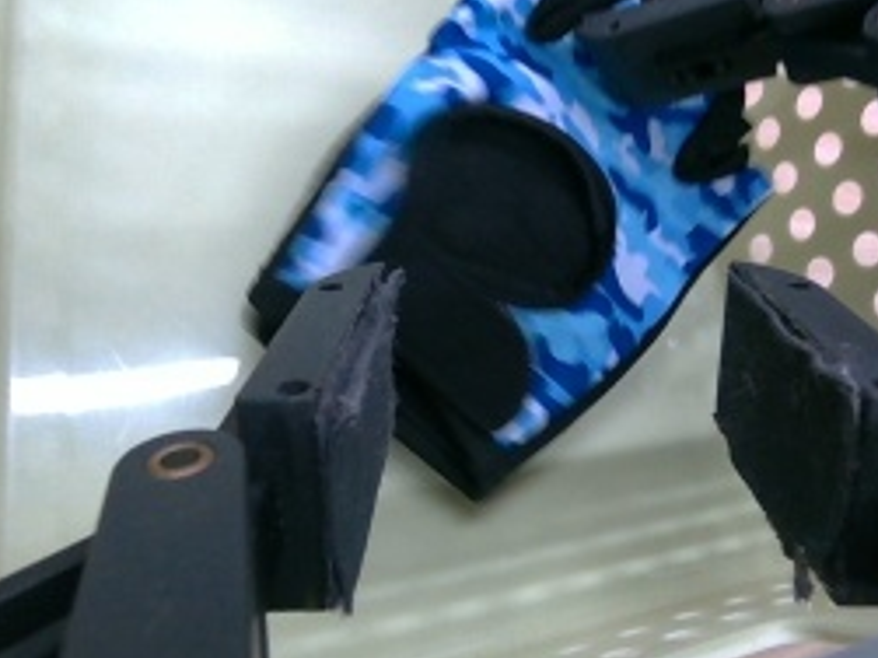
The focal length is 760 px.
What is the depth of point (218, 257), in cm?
17.5
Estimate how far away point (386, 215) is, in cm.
15.5
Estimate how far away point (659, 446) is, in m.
0.207
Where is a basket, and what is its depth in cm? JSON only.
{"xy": [117, 22], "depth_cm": 18.8}
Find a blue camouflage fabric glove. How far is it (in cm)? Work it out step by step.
Position in the image: (554, 201)
Edge pixels: (376, 113), (655, 334)
Span in pixels = sqrt((655 - 376)^2 + (334 - 113)^2) = 356 px
True span ≈ 8.3 cm
Depth = focal length * true span / span in pixels = 760 * 8.3 / 356 = 17.7 cm
